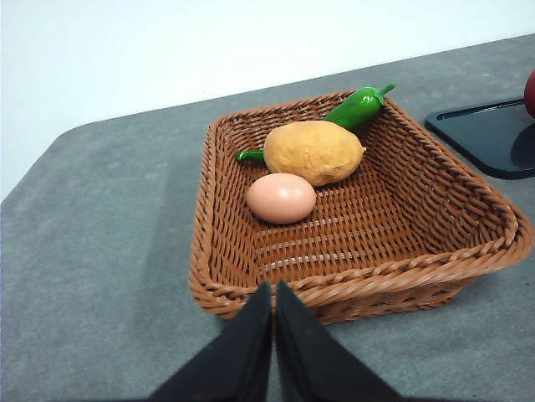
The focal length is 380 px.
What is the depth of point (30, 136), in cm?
68.5
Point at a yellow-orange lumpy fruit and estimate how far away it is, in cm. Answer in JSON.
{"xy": [313, 150], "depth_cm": 33.9}
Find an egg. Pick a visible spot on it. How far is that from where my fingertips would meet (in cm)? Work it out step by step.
Where the fingertips would meet: pixel (276, 292), depth: about 12.3 cm
Egg: pixel (282, 198), depth: about 31.0 cm
Ahead = object depth - fingertip depth = 31.0 - 12.3 = 18.7 cm
Right of the fingertips: about 0.6 cm
Down from the fingertips: about -3.2 cm
Total distance = sqrt(ahead^2 + right^2 + down^2) = sqrt(18.7^2 + 0.6^2 + (-3.2)^2) = 19.0 cm
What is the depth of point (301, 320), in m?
0.095
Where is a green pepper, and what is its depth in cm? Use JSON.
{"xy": [356, 107], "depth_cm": 38.7}
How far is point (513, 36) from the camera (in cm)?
75.0
